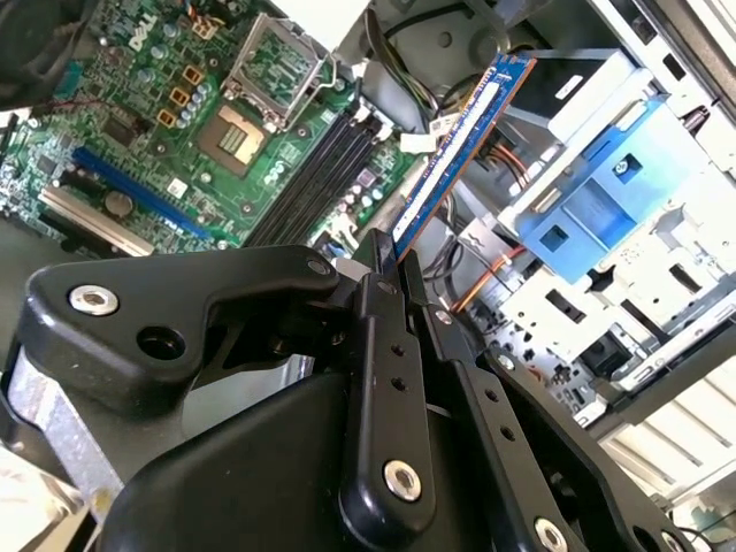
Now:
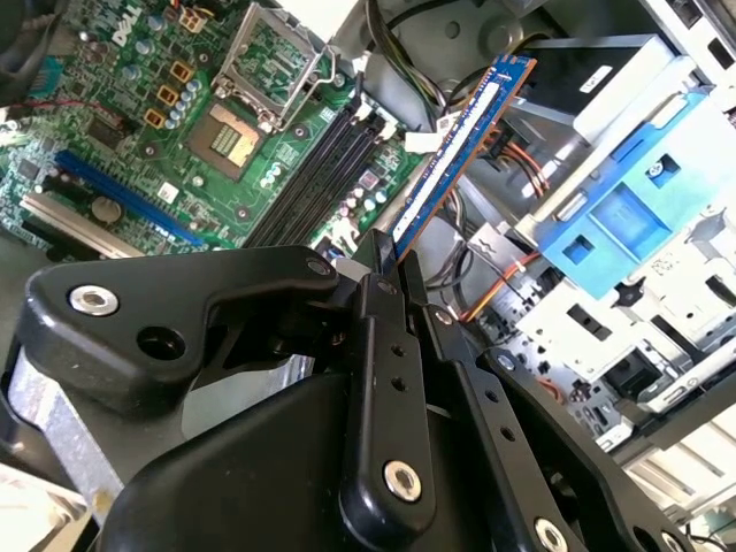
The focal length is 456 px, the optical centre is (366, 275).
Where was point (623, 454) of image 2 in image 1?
[598, 430]
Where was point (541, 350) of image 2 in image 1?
[526, 338]
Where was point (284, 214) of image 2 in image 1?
[286, 209]
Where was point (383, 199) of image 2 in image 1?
[380, 196]
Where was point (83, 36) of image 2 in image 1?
[102, 41]
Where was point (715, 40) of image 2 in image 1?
[669, 55]
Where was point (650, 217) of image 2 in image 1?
[617, 210]
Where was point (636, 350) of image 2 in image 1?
[609, 332]
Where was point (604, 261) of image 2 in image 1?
[577, 249]
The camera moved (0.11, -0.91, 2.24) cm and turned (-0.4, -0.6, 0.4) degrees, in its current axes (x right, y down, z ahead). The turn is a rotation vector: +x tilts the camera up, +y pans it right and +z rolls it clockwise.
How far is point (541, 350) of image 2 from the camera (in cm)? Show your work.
Match in image 1: (526, 338)
Lens distortion: small
With the camera's turn undone = (526, 338) rotated by (0.4, 0.6, -0.4) degrees = (532, 334)
Parallax in y = 334 − 350 = -16 px
Pixels from centre = 334 − 275 = 59 px
Depth = (focal length × move down − pixels from centre × move ahead) ÷ parallax = (456 × (-0.91) − 59 × 2.24) ÷ (-16) = (-414.96 − 132.16) ÷ (-16) = -547.12 ÷ (-16) = 34.2 cm
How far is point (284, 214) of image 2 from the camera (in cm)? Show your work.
Match in image 1: (286, 209)
Lens distortion: small
With the camera's turn undone = (286, 209) rotated by (0.4, 0.6, -0.4) degrees = (290, 206)
Parallax in y = 206 − 214 = -8 px, too small to triangulate
Depth by eye ≈ 33.8 cm
